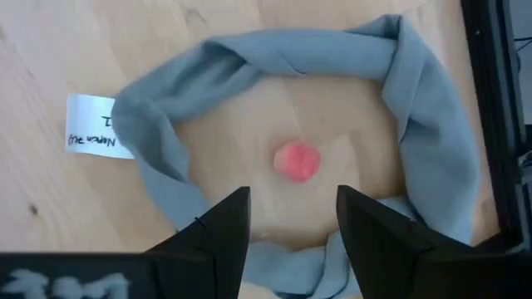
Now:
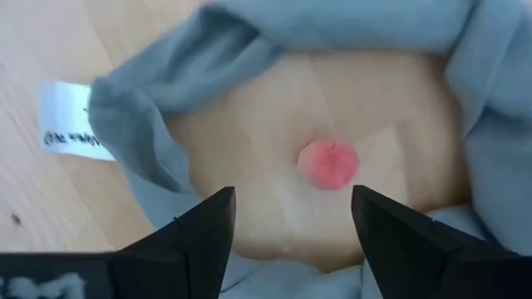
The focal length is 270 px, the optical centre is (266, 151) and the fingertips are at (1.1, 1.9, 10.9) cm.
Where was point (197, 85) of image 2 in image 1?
[199, 98]
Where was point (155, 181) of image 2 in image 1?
[166, 174]
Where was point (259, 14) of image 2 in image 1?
[246, 48]
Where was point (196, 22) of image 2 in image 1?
[198, 52]
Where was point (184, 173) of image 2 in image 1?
[186, 167]
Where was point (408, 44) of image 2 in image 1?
[354, 72]
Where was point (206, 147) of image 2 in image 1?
[202, 148]
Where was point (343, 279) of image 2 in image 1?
[311, 256]
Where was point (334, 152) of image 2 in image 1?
[302, 153]
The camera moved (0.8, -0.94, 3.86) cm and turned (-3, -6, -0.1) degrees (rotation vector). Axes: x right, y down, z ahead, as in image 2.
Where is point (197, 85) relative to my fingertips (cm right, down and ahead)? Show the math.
Same point in image 1: (199, 98)
Lens distortion: small
Corrected for the turn = (199, 98) rotated by (3, 6, 0.1) degrees = (228, 84)
Shift in x = 228 − 197 = 31 px
Pixels from centre = 228 − 266 = -38 px
Depth = (focal length × move right − pixels from centre × move ahead) / shift = (270 × 0.8 − (-38) × 3.86) / 31 = (216 − (-146.68)) / 31 = 362.68 / 31 = 11.7 cm
Right of the camera = (x − centre x) × depth / focal length = (197 − 266) × 11.7 / 270 = -3.0 cm
Down from the camera = (y − centre y) × depth / focal length = (85 − 151) × 11.7 / 270 = -2.9 cm
Offset = (right, down, depth) − fingertips = (-3.0, -2.9, 11.7) − (1.1, 1.9, 10.9) = (-4.1, -4.8, 0.8) cm
Would closing now pinch that exact spot? no
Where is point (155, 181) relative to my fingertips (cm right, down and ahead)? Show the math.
Same point in image 1: (166, 174)
Lens distortion: small
Corrected for the turn = (166, 174) rotated by (3, 6, 0.1) degrees = (197, 159)
Shift in x = 197 − 155 = 42 px
Pixels from centre = 197 − 266 = -69 px
Depth = (focal length × move right − pixels from centre × move ahead) / shift = (270 × 0.8 − (-69) × 3.86) / 42 = (216 − (-266.34)) / 42 = 482.34 / 42 = 11.5 cm
Right of the camera = (x − centre x) × depth / focal length = (155 − 266) × 11.5 / 270 = -4.7 cm
Down from the camera = (y − centre y) × depth / focal length = (181 − 151) × 11.5 / 270 = 1.3 cm
Offset = (right, down, depth) − fingertips = (-4.7, 1.3, 11.5) − (1.1, 1.9, 10.9) = (-5.8, -0.6, 0.6) cm
Would closing now pinch that exact spot? no
